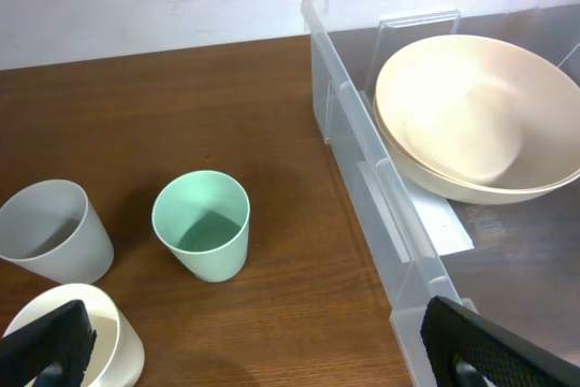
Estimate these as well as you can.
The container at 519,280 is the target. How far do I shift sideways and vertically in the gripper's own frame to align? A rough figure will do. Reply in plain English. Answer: The alignment correction needed for the container at 519,280 in the tool frame is 23 centimetres right and 13 centimetres down.
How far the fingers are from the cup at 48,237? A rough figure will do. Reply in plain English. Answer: The gap between the jaw tips and the cup at 48,237 is about 31 centimetres.
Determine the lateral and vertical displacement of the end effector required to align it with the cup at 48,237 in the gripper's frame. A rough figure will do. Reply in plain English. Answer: To center the cup at 48,237 on the tool axis, the gripper moves 20 centimetres left and 11 centimetres down.
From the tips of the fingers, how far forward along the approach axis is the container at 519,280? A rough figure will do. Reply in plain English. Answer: Counting only the direction the gripper points, the container at 519,280 is ahead of the jaw tips by 17 centimetres.
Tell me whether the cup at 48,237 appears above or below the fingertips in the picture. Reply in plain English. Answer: The cup at 48,237 appears above the fingertips in the picture.
